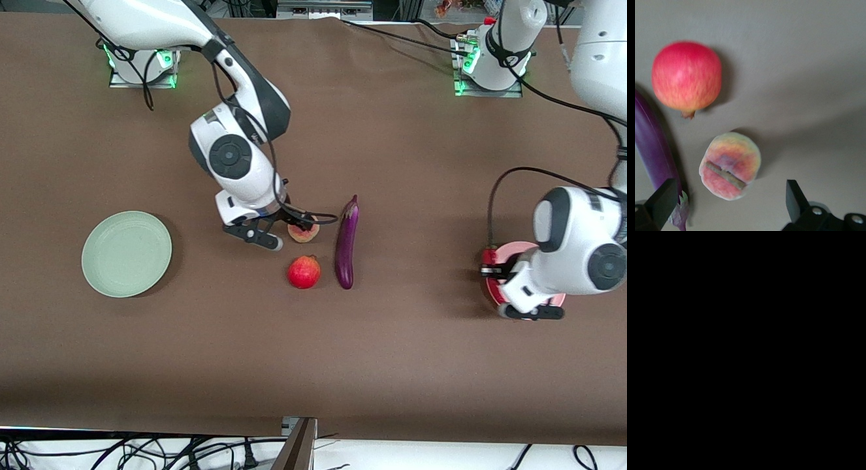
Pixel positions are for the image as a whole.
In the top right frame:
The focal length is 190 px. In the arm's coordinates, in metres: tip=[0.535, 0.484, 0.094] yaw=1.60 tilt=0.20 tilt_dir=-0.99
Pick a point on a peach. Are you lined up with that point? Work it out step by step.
Peach: pixel (730, 166)
Spot straight below the gripper: (740, 164)
Offset right in the picture ≈ -0.013 m
Offset up in the picture ≈ -0.004 m
Picture right, in the arm's axes = (cos(yaw), sin(yaw)) = (cos(1.60), sin(1.60)) = (-0.029, 1.000)
Picture up, in the arm's axes = (-sin(yaw), cos(yaw)) = (-1.000, -0.029)
Move = offset right · picture right + offset up · picture up = -0.013 · (-0.029, 1.000) + (-0.004) · (-1.000, -0.029) = (0.004, -0.013) m
Goal = tip + move = (0.535, 0.484) + (0.004, -0.013) = (0.539, 0.471) m
Distance to move = √(0.004² + (-0.013)²) = 0.014 m
Lined up (within 0.02 m)? 0.014 < 0.02, so yes
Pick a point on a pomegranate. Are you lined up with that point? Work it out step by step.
Pomegranate: pixel (686, 77)
Spot straight below the gripper: (740, 164)
Offset right in the picture ≈ -0.049 m
Offset up in the picture ≈ 0.092 m
Picture right, in the arm's axes = (cos(yaw), sin(yaw)) = (cos(1.60), sin(1.60)) = (-0.029, 1.000)
Picture up, in the arm's axes = (-sin(yaw), cos(yaw)) = (-1.000, -0.029)
Move = offset right · picture right + offset up · picture up = -0.049 · (-0.029, 1.000) + 0.092 · (-1.000, -0.029) = (-0.091, -0.052) m
Goal = tip + move = (0.535, 0.484) + (-0.091, -0.052) = (0.444, 0.432) m
Distance to move = √((-0.091)² + (-0.052)²) = 0.105 m
Lined up (within 0.02 m)? 0.105 ≥ 0.02, so no
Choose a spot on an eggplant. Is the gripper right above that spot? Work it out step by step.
Eggplant: pixel (646, 135)
Spot straight below the gripper: (740, 164)
Offset right in the picture ≈ -0.126 m
Offset up in the picture ≈ 0.021 m
Picture right, in the arm's axes = (cos(yaw), sin(yaw)) = (cos(1.60), sin(1.60)) = (-0.029, 1.000)
Picture up, in the arm's axes = (-sin(yaw), cos(yaw)) = (-1.000, -0.029)
Move = offset right · picture right + offset up · picture up = -0.126 · (-0.029, 1.000) + 0.021 · (-1.000, -0.029) = (-0.017, -0.127) m
Goal = tip + move = (0.535, 0.484) + (-0.017, -0.127) = (0.518, 0.357) m
Distance to move = √((-0.017)² + (-0.127)²) = 0.128 m
Lined up (within 0.02 m)? 0.128 ≥ 0.02, so no
